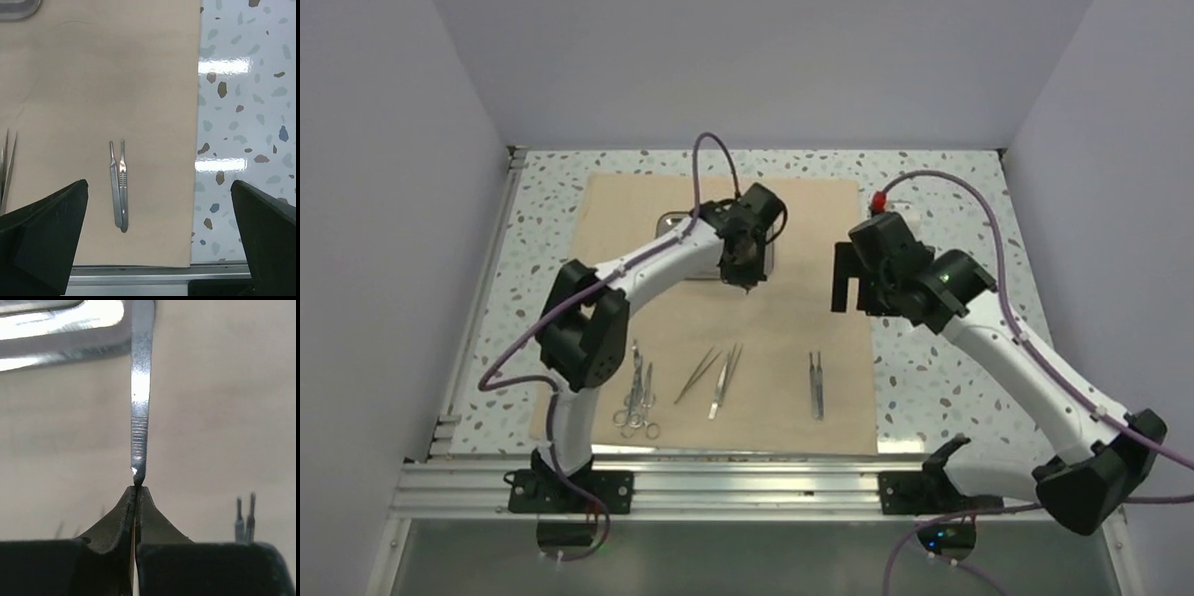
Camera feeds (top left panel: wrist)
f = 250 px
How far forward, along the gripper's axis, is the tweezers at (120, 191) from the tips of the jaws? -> 10.6 cm
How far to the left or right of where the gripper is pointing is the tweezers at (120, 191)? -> left by 5.7 cm
